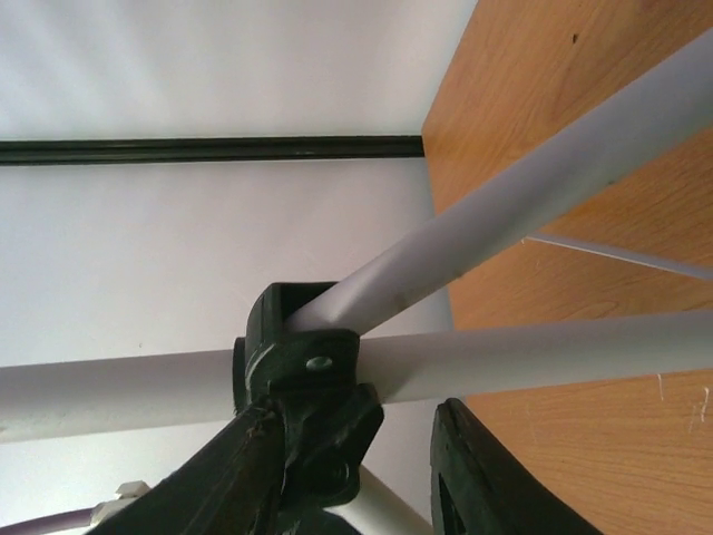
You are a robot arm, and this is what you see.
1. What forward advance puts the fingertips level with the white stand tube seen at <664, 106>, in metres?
0.010
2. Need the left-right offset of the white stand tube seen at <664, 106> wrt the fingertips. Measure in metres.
right: 0.052
